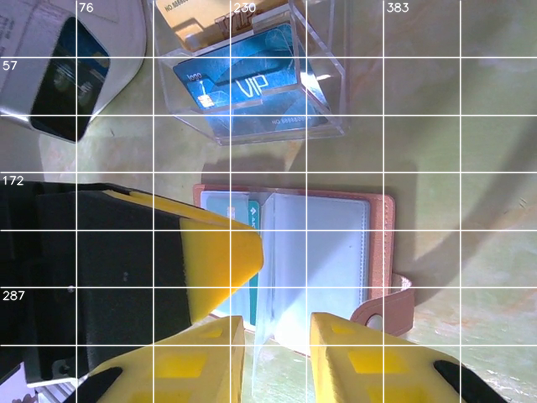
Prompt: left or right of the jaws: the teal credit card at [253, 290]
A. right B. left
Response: B

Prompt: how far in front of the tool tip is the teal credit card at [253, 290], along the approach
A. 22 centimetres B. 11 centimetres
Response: B

